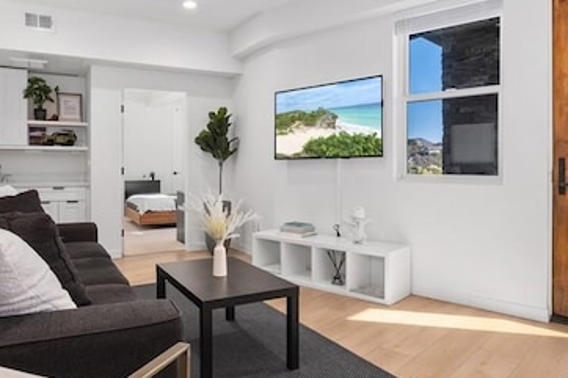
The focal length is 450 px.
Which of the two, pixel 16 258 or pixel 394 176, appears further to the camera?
pixel 394 176

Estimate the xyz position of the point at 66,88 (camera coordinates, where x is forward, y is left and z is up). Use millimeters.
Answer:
(5405, 2714, 1260)

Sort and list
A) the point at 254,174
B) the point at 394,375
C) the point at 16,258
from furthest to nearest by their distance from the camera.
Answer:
the point at 254,174, the point at 394,375, the point at 16,258

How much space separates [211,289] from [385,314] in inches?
58.9

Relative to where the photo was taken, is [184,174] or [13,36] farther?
[184,174]

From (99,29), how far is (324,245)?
3237 mm

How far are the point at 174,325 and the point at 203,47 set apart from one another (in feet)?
14.2

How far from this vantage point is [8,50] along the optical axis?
4.19 metres

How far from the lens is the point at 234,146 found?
221 inches

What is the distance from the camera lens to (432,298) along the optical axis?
3662mm

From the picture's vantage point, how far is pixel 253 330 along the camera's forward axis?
2927 mm

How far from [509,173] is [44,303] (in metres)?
3.01

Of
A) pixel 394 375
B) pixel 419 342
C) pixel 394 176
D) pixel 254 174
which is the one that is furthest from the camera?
pixel 254 174

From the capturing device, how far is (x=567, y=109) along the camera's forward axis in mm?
3010

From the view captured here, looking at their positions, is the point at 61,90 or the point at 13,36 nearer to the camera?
the point at 13,36

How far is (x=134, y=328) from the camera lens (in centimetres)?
139

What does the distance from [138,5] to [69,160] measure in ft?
7.34

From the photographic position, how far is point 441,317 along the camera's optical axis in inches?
127

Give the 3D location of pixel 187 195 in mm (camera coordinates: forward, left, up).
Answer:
(5588, 1218, -65)

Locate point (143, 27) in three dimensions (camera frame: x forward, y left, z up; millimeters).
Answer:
(4819, 1571, 1810)

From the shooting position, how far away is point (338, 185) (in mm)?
4276

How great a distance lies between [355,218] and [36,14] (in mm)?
3656

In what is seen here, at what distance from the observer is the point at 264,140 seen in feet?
16.6
